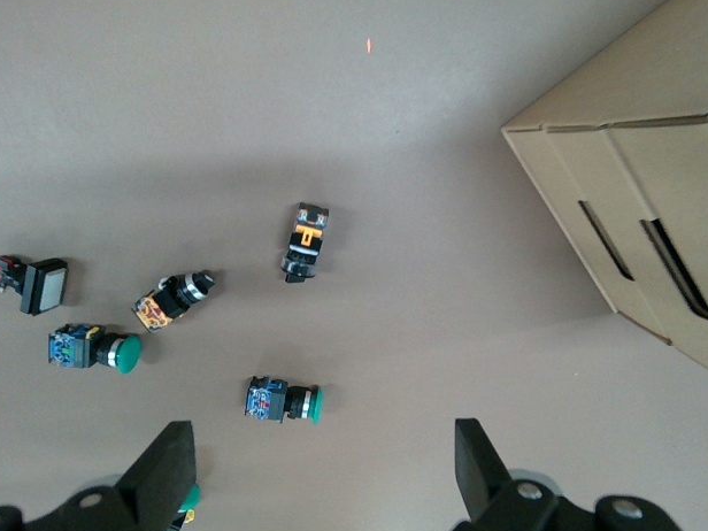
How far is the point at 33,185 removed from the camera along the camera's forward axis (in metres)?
0.42

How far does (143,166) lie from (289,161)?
138 millimetres

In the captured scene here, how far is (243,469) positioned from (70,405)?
202mm

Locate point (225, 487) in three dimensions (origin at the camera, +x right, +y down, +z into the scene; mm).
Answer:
(-151, 262, 520)

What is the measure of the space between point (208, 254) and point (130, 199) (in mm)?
89

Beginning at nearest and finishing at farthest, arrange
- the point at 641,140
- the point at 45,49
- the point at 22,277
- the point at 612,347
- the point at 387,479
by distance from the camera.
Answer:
the point at 641,140, the point at 45,49, the point at 22,277, the point at 612,347, the point at 387,479

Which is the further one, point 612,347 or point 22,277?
point 612,347

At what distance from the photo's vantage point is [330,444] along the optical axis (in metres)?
0.51

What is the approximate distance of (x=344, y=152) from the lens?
424mm

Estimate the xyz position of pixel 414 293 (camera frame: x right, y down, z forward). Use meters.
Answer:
(0.063, 0.029, 0.466)

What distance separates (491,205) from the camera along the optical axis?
44.5 centimetres

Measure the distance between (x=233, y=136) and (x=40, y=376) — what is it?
1.086 feet

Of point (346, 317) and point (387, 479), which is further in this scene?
point (387, 479)

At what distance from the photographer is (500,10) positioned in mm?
397

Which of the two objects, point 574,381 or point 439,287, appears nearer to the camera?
point 439,287

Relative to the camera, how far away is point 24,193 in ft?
1.38

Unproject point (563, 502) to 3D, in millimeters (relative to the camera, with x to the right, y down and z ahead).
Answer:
(50, 57, 105)

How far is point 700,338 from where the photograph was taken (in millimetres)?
337

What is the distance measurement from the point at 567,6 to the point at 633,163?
0.22 metres

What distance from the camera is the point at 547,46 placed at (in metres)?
0.41

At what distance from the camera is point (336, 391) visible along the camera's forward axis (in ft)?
1.62

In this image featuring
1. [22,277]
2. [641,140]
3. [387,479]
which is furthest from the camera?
[387,479]

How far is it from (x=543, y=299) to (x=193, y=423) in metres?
0.41
